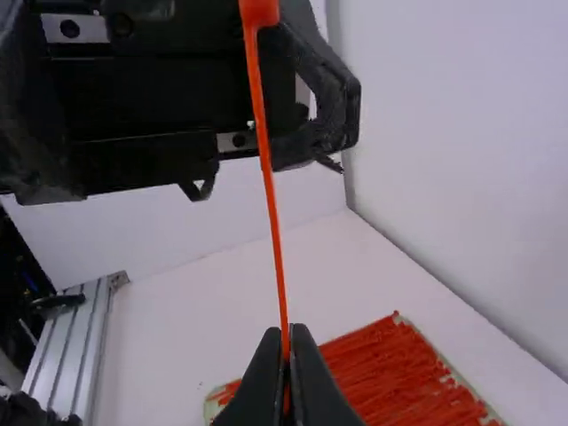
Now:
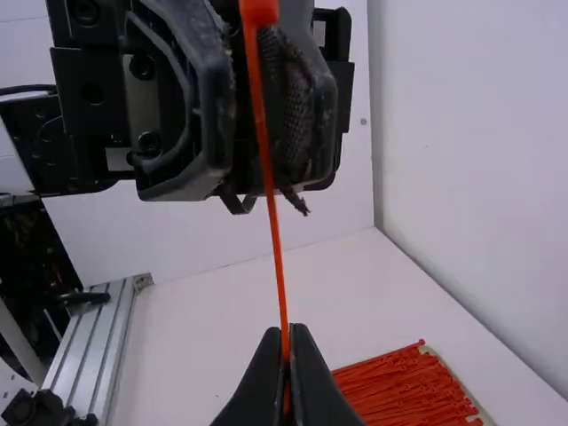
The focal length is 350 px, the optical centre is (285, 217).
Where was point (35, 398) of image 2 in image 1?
[9, 400]
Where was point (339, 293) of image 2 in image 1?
[315, 274]
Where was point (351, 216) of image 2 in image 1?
[324, 198]
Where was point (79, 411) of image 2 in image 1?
[60, 413]
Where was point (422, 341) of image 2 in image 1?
[396, 312]
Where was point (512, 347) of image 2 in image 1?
[480, 310]
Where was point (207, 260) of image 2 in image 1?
[182, 253]
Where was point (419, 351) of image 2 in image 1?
[394, 321]
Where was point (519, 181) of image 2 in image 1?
[477, 150]
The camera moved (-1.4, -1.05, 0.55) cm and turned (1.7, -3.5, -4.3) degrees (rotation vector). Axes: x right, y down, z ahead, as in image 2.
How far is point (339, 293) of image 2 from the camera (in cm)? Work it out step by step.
In image 1: (315, 274)
Lens distortion: small
With the camera's turn undone = (315, 274) rotated by (-1.7, 3.5, 4.3) degrees = (332, 288)
Disparity in x = 332 − 339 = -7 px, too small to triangulate
Estimated depth ≈ 75.8 cm
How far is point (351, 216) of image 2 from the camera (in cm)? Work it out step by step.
In image 1: (324, 198)
Lens distortion: small
With the camera's turn undone = (324, 198) rotated by (-1.7, 3.5, 4.3) degrees = (347, 212)
Disparity in x = 347 − 351 = -4 px, too small to triangulate
Estimated depth ≈ 94.6 cm
